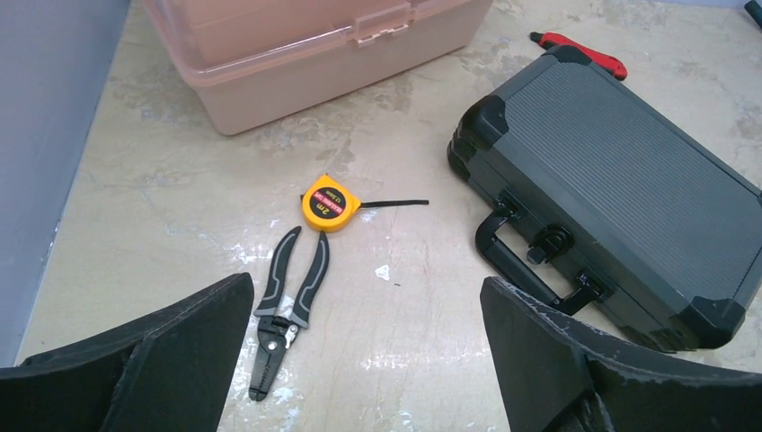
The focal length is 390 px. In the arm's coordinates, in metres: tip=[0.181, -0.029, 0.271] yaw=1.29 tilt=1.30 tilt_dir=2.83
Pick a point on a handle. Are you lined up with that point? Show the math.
Handle: at (300, 315)
Spot straight below the gripper: (344, 361)
Error right in the picture ≈ -0.047 m
Error up in the picture ≈ 0.042 m
Picture right, in the arm's axes = (cos(yaw), sin(yaw)) = (cos(1.29), sin(1.29)) = (0.277, 0.961)
Picture up, in the arm's axes = (-sin(yaw), cos(yaw)) = (-0.961, 0.277)
Move = error right × picture right + error up × picture up = -0.047 × (0.277, 0.961) + 0.042 × (-0.961, 0.277) = (-0.053, -0.034) m
Target = tip + move = (0.181, -0.029) + (-0.053, -0.034) = (0.128, -0.063) m
Length of the move = √((-0.053)² + (-0.034)²) = 0.063 m
Lined up (within 0.02 m)? 0.063 ≥ 0.02, so no
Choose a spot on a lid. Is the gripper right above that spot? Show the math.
Lid: at (228, 38)
Spot straight below the gripper: (344, 361)
Error right in the picture ≈ -0.124 m
Error up in the picture ≈ 0.256 m
Picture right, in the arm's axes = (cos(yaw), sin(yaw)) = (cos(1.29), sin(1.29)) = (0.277, 0.961)
Picture up, in the arm's axes = (-sin(yaw), cos(yaw)) = (-0.961, 0.277)
Move = error right × picture right + error up × picture up = -0.124 × (0.277, 0.961) + 0.256 × (-0.961, 0.277) = (-0.280, -0.048) m
Target = tip + move = (0.181, -0.029) + (-0.280, -0.048) = (-0.099, -0.077) m
Length of the move = √((-0.280)² + (-0.048)²) = 0.284 m
Lined up (within 0.02 m)? 0.284 ≥ 0.02, so no
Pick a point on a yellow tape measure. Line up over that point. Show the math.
Yellow tape measure: at (332, 204)
Spot straight below the gripper: (344, 361)
Error right in the picture ≈ -0.024 m
Error up in the picture ≈ 0.162 m
Picture right, in the arm's axes = (cos(yaw), sin(yaw)) = (cos(1.29), sin(1.29)) = (0.277, 0.961)
Picture up, in the arm's axes = (-sin(yaw), cos(yaw)) = (-0.961, 0.277)
Move = error right × picture right + error up × picture up = -0.024 × (0.277, 0.961) + 0.162 × (-0.961, 0.277) = (-0.162, 0.022) m
Target = tip + move = (0.181, -0.029) + (-0.162, 0.022) = (0.019, -0.007) m
Length of the move = √((-0.162)² + 0.022²) = 0.163 m
Already lined up (within 0.02 m)? 0.163 ≥ 0.02, so no
